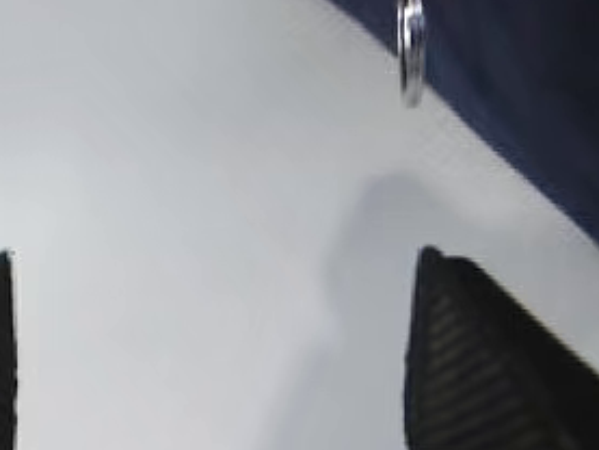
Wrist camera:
The distance between the lens and the point at (440, 409) is 11.0 cm.
The difference in camera distance, the point at (238, 444) minus the point at (528, 431), is 13.1 cm.
Comparing the point at (539, 182) and the point at (414, 161), the more distant object is the point at (414, 161).
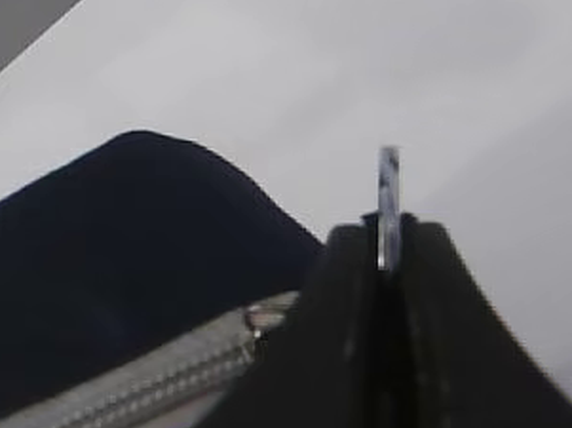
The distance between the lens and the point at (291, 42) is 54.4 cm.
The difference in camera distance, the point at (470, 77) minus the point at (405, 307), is 35.7 cm.
Comparing the point at (286, 339) and the point at (322, 225), the more distant object is the point at (322, 225).
